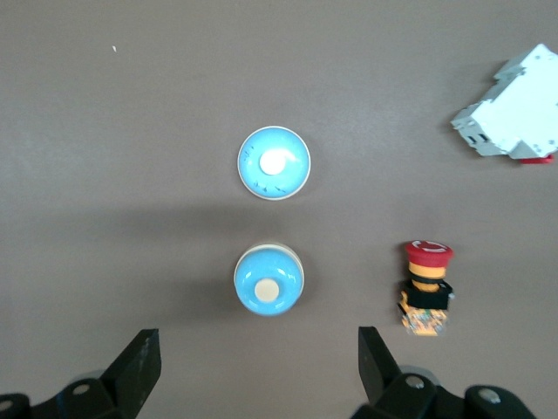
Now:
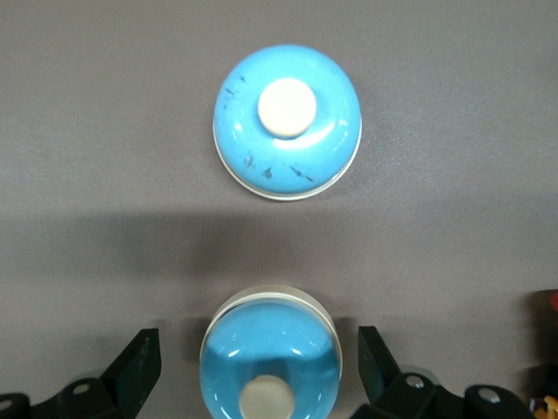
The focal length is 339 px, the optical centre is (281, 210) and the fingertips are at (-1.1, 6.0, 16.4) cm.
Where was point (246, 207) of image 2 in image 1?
[255, 203]
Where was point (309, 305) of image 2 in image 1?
[287, 250]
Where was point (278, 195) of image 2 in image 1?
[271, 198]
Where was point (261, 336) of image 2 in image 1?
[264, 264]
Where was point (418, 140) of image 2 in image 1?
[341, 167]
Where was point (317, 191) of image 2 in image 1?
[290, 195]
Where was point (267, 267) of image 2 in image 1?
[266, 233]
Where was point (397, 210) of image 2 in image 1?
[331, 203]
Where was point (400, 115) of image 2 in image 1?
[332, 154]
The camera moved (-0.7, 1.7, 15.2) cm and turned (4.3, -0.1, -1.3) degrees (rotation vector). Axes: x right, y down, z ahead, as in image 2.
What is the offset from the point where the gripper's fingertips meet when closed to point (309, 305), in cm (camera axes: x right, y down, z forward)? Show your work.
Same point in image 1: (287, 250)
Lens distortion: small
Corrected for the turn = (287, 250) rotated by (-4.3, 0.1, 1.3) degrees = (286, 276)
Disparity in y = 276 − 305 = -29 px
Pixels from centre = 276 − 210 = 66 px
Depth = (focal length × move down − pixels from centre × move ahead) ÷ disparity = (339 × 1.7 − 66 × 15.2) ÷ (-29) = (576.3 − 1003.2) ÷ (-29) = -426.9 ÷ (-29) = 14.7 cm
Right of the camera = (x − centre x) × depth ÷ focal length = (309 − 281) × 14.7 ÷ 339 = 1.2 cm
Down from the camera = (y − centre y) × depth ÷ focal length = (305 − 210) × 14.7 ÷ 339 = 4.1 cm
From the fingertips = (right, down, depth) − fingertips = (1.2, 4.1, 14.7) − (-1.1, 6.0, 16.4) = (2.3, -1.9, -1.7) cm
Between the fingers? no
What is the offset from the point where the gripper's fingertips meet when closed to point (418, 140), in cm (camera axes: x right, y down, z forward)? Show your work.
Same point in image 1: (341, 167)
Lens distortion: small
Corrected for the turn = (341, 167) rotated by (-4.3, 0.1, 1.3) degrees = (342, 194)
Disparity in x = 342 − 418 = -76 px
Pixels from centre = 342 − 281 = 61 px
Depth = (focal length × move right − pixels from centre × move ahead) ÷ disparity = (339 × (-0.7) − 61 × 15.2) ÷ (-76) = (-237.3 − 927.2) ÷ (-76) = -1164.5 ÷ (-76) = 15.3 cm
Right of the camera = (x − centre x) × depth ÷ focal length = (418 − 281) × 15.3 ÷ 339 = 6.2 cm
Down from the camera = (y − centre y) × depth ÷ focal length = (140 − 210) × 15.3 ÷ 339 = -3.2 cm
From the fingertips = (right, down, depth) − fingertips = (6.2, -3.2, 15.3) − (-1.1, 6.0, 16.4) = (7.3, -9.2, -1.1) cm
Between the fingers? no
